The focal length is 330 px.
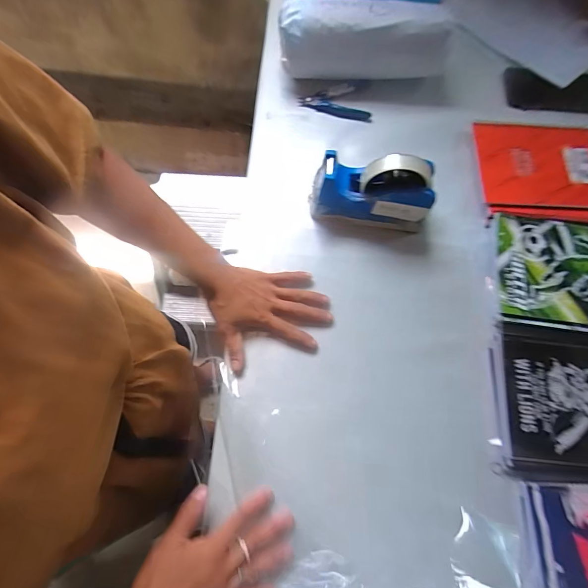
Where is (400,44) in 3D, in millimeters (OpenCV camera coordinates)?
(157, -369, 494)

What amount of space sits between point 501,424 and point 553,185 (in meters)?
0.357

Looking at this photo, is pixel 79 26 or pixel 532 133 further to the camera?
pixel 79 26

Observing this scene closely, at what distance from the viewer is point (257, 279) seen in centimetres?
43.5

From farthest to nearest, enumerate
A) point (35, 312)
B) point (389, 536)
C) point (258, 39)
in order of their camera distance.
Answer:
point (258, 39)
point (389, 536)
point (35, 312)

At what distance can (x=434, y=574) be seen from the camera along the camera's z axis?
1.175 feet

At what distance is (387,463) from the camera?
0.405 metres

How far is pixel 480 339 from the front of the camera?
439 millimetres

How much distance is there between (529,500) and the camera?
385mm

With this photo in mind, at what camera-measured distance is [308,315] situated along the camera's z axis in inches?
17.08

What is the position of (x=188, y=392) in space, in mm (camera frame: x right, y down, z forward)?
(-158, 147, 501)

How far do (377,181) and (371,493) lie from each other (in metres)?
0.387

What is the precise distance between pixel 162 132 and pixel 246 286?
1.107 metres

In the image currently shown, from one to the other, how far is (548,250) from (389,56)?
0.372 m

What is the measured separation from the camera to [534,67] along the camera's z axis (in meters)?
0.571

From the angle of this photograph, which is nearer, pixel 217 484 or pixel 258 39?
pixel 217 484

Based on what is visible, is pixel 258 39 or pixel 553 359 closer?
pixel 553 359

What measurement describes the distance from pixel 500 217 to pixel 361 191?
0.213 metres

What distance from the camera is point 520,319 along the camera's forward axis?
0.438 meters

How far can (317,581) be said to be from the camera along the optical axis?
1.163 feet

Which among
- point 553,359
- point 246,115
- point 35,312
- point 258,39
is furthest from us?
point 246,115

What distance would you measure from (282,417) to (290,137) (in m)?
0.451

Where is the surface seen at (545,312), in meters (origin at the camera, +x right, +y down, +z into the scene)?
(0.331, 0.024, 0.440)
